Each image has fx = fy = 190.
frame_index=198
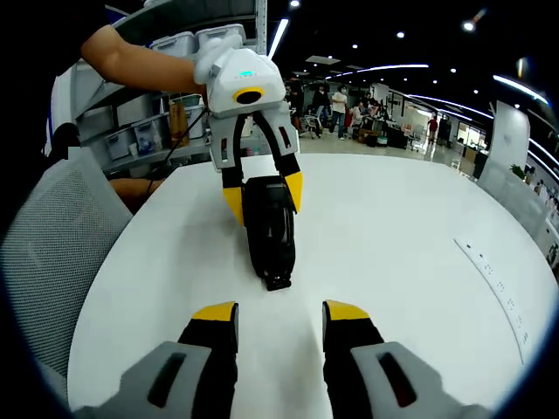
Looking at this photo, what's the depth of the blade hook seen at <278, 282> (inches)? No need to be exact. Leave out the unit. 7
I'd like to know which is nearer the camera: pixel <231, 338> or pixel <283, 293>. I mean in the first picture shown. pixel <231, 338>
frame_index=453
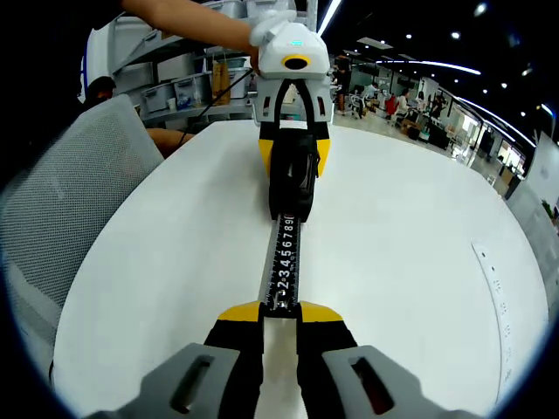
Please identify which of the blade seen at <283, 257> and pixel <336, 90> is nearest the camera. blade seen at <283, 257>
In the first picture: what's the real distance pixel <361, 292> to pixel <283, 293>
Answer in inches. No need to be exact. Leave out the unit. 3
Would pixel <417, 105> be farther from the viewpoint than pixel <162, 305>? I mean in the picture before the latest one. Yes
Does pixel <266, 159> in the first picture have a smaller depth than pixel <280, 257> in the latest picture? No
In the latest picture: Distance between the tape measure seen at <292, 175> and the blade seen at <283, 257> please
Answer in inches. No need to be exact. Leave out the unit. 3
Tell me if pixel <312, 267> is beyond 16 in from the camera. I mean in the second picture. No
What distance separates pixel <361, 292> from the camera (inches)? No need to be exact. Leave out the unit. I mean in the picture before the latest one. 6
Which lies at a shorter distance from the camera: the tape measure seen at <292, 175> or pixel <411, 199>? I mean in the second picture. tape measure seen at <292, 175>
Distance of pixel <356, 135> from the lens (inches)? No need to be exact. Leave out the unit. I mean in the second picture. 18
